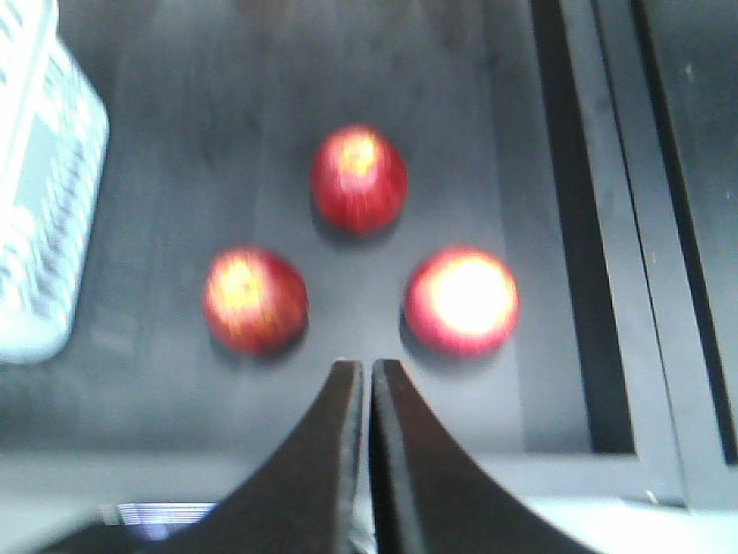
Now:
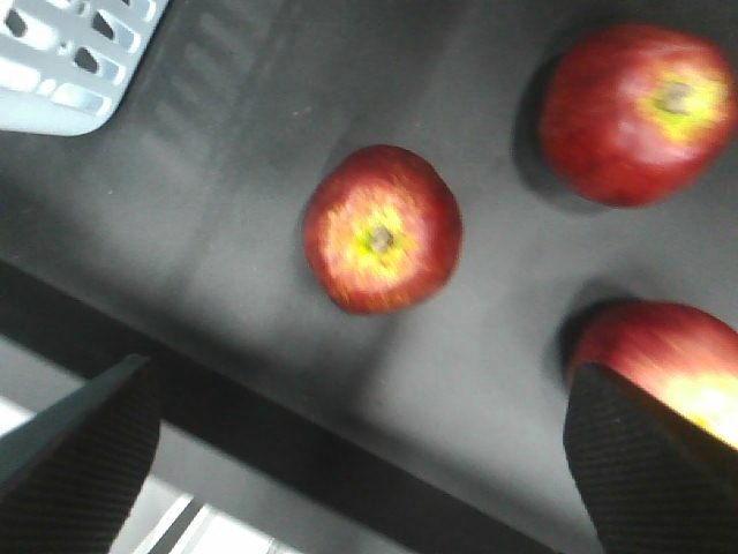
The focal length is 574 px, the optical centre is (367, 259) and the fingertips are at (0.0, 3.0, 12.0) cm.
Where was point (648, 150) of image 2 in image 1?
[356, 184]
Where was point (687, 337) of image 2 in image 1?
[442, 262]
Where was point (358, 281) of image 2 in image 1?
[239, 315]
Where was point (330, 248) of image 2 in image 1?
[216, 307]
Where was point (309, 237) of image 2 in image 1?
[204, 312]
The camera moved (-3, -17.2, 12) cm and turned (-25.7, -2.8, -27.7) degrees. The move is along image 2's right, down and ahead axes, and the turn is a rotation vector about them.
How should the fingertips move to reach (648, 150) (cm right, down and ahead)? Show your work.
In image 1: (356, 184)
Lens distortion: small
Without the rotation = (356, 184) rotated by (25.7, 2.8, 27.7) degrees = (496, -92)
Shift in y = -92 - 150 = -242 px
Pixels from centre = -92 - 259 = -351 px
Depth = (focal length * move down - pixels from centre * move ahead) / shift = (574 * (-17.2) - (-351) * 12) / (-242) = (-9872.8 - (-4212)) / (-242) = -5660.8 / (-242) = 23.4 cm
Right of the camera: about 11.3 cm
Down from the camera: about -4.4 cm
Offset = (right, down, depth) - fingertips = (11.3, -4.4, 23.4) - (0.0, 3.0, 12.0) = (11.3, -7.4, 11.4) cm
If I closed now, would that point be between the fingertips? no
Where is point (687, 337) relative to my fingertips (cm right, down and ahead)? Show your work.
In image 1: (442, 262)
Lens distortion: small
Without the rotation = (442, 262) rotated by (25.7, 2.8, 27.7) degrees = (533, 44)
Shift in y = 44 - 337 = -293 px
Pixels from centre = 44 - 259 = -215 px
Depth = (focal length * move down - pixels from centre * move ahead) / shift = (574 * (-17.2) - (-215) * 12) / (-293) = (-9872.8 - (-2580)) / (-293) = -7292.8 / (-293) = 24.9 cm
Right of the camera: about 13.7 cm
Down from the camera: about 3.3 cm
Offset = (right, down, depth) - fingertips = (13.7, 3.3, 24.9) - (0.0, 3.0, 12.0) = (13.7, 0.3, 12.9) cm
If I closed now, would that point be between the fingertips? no
